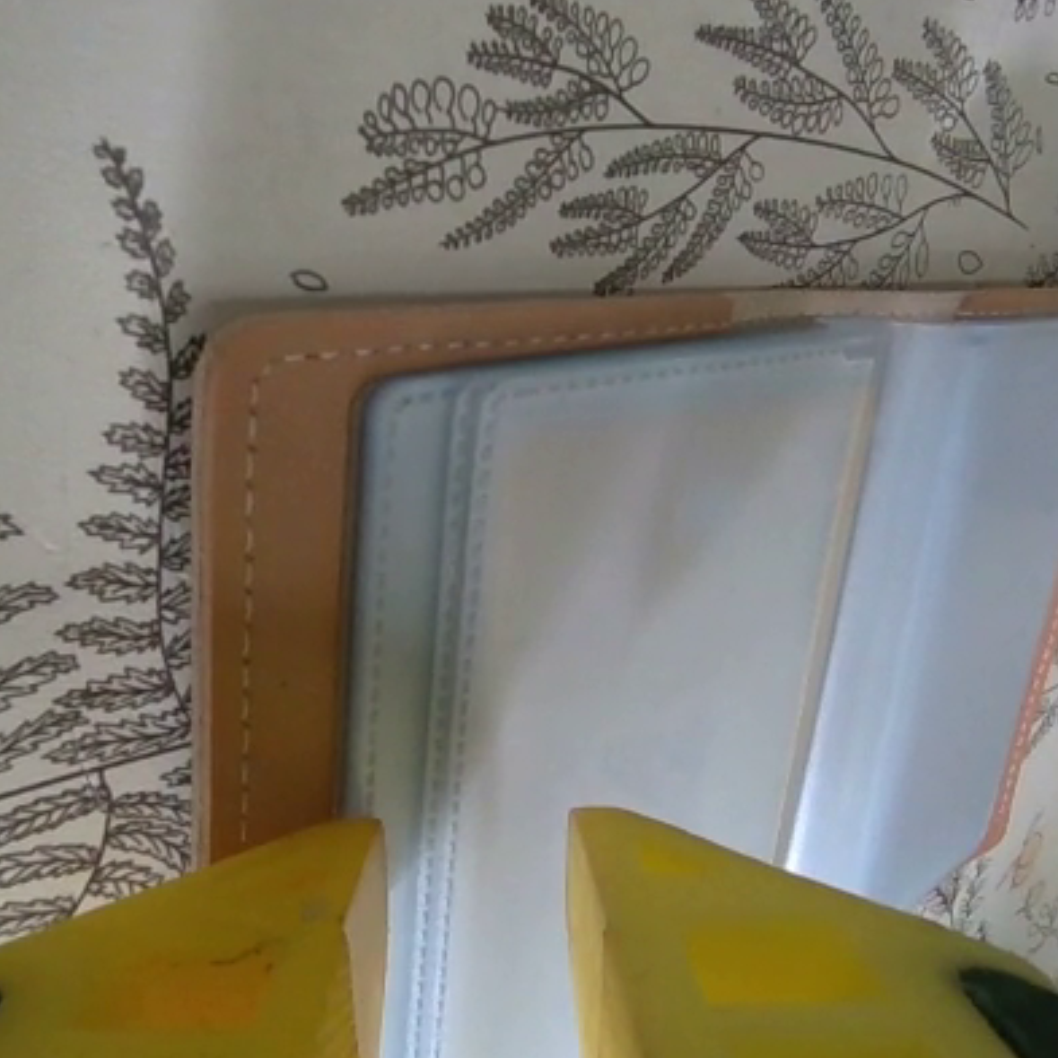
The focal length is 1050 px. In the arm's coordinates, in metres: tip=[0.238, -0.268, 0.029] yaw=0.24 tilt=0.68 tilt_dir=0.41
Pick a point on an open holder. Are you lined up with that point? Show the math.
Open holder: pixel (289, 561)
Going straight down, the gripper lands at: (452, 842)
Error right in the image ≈ -0.012 m
Error up in the image ≈ 0.031 m
Image right, in the arm's axes = (cos(yaw), sin(yaw)) = (cos(0.24), sin(0.24)) = (0.971, 0.238)
Image up, in the arm's axes = (-sin(yaw), cos(yaw)) = (-0.238, 0.971)
Move = error right * image right + error up * image up = -0.012 * (0.971, 0.238) + 0.031 * (-0.238, 0.971) = (-0.019, 0.027) m
New position = tip + move = (0.238, -0.268) + (-0.019, 0.027) = (0.219, -0.241) m
Length of the move = sqrt((-0.019)^2 + 0.027^2) = 0.033 m
Lined up (within 0.02 m)? 0.033 >= 0.02, so no
